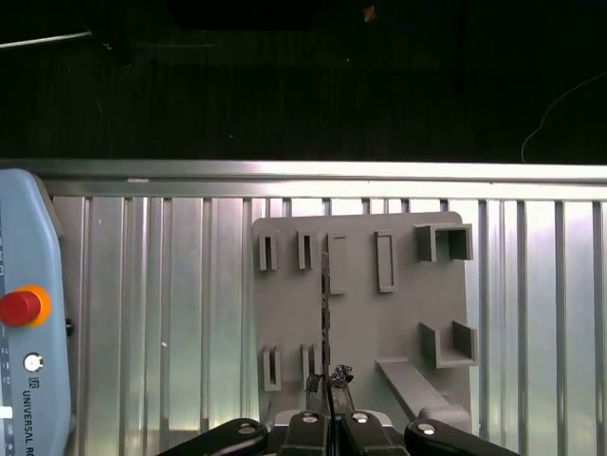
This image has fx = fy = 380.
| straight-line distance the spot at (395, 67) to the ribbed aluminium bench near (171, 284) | 107.5 centimeters |
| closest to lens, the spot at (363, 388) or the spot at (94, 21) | the spot at (363, 388) |
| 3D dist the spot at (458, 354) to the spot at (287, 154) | 90.4 centimeters |
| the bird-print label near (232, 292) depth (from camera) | no bird-print label in view |
